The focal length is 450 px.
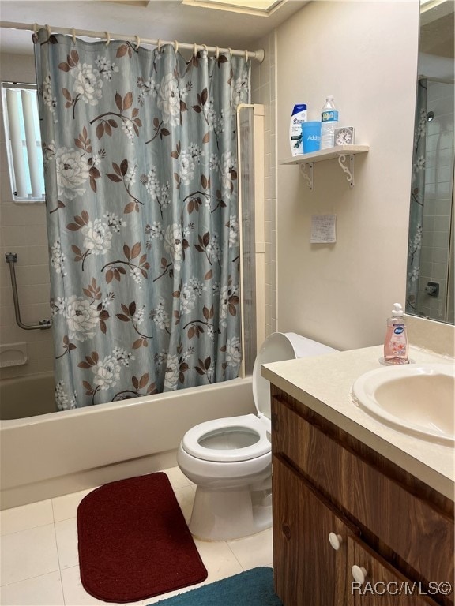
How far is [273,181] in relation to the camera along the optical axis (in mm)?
2355

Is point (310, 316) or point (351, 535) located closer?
point (351, 535)

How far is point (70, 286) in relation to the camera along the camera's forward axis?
215 centimetres

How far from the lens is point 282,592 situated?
55.7 inches

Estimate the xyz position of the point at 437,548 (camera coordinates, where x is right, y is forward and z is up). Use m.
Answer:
(0.39, 0.82, -0.45)

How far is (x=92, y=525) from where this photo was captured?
1.98 meters

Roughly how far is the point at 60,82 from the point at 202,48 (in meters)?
0.71

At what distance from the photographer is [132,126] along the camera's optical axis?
2129 millimetres

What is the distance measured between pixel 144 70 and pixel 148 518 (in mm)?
2111

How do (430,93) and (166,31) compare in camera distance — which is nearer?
(430,93)

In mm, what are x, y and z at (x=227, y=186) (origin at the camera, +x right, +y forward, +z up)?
(-2, 2342, 613)

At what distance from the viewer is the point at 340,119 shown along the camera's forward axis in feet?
5.94

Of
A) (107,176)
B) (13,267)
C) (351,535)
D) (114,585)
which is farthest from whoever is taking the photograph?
(13,267)

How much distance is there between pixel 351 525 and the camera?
41.1 inches

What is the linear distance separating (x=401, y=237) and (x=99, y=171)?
139 cm

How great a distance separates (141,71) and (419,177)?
1.44m

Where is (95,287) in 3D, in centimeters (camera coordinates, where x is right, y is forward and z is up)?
(-64, 218, 8)

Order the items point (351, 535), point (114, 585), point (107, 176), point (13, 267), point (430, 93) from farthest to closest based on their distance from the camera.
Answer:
point (13, 267) → point (107, 176) → point (114, 585) → point (430, 93) → point (351, 535)

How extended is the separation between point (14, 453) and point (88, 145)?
4.79 feet

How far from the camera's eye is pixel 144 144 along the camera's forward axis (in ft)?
7.23

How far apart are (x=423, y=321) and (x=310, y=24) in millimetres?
1392

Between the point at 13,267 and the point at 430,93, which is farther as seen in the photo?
the point at 13,267

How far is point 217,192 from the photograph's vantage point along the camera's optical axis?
2383 mm
